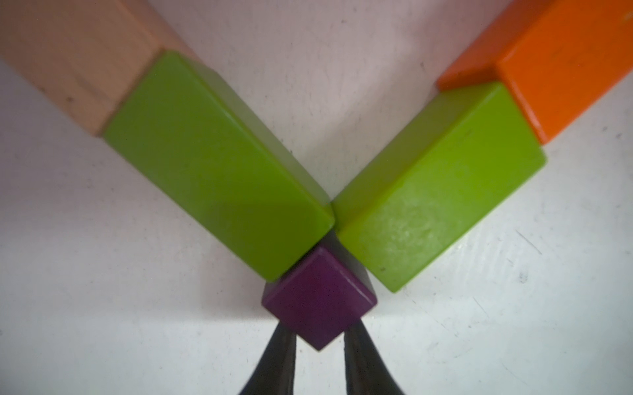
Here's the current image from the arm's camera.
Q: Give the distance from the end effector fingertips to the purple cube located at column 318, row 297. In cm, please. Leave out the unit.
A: 2.6
